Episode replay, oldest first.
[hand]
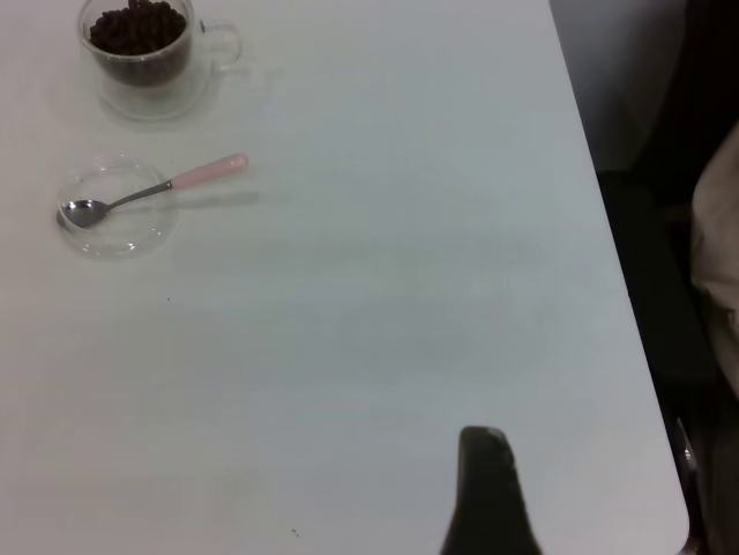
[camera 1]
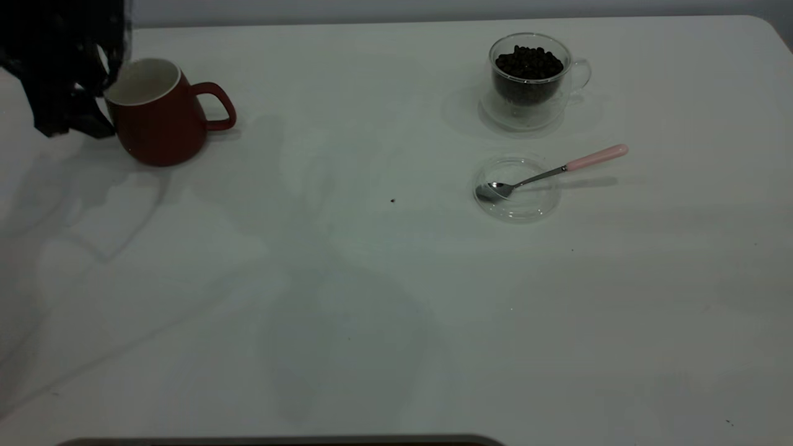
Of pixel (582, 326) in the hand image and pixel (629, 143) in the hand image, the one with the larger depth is pixel (629, 143) in the hand image.
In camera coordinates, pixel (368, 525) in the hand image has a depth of 442 mm.
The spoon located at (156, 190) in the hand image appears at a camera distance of 557 mm.
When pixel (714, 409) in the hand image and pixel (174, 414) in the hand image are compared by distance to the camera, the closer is pixel (174, 414) in the hand image.
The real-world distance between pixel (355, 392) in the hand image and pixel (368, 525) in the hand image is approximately 87 mm.
